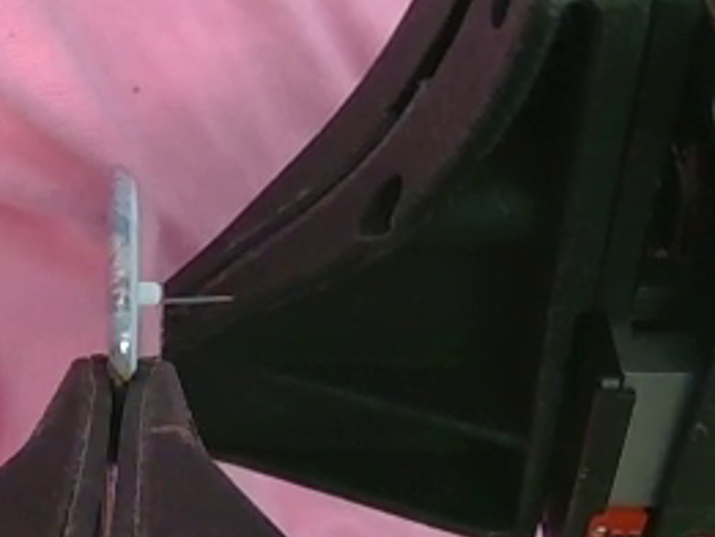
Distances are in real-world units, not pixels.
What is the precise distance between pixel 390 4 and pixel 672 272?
0.566ft

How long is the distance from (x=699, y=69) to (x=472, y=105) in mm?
25

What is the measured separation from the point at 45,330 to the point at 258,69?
0.286 ft

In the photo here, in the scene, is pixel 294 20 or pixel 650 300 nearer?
pixel 650 300

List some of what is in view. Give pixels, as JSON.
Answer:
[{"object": "brooch", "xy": [124, 253]}]

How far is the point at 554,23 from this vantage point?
11.8 cm

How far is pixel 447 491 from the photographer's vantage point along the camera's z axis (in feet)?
0.587

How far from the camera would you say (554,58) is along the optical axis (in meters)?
0.126

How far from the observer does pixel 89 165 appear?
19.7 centimetres

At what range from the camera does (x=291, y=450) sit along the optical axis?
185mm

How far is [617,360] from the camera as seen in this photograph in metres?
0.141

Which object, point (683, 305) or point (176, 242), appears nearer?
point (683, 305)

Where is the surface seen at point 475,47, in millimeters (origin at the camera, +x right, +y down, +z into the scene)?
(14, -27, 135)

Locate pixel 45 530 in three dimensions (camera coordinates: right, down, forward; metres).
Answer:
(-0.025, 0.021, 0.085)

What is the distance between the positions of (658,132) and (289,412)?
79 millimetres

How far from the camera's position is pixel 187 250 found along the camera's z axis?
263 millimetres

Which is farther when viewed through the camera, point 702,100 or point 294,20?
point 294,20

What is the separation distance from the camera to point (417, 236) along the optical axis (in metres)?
0.146
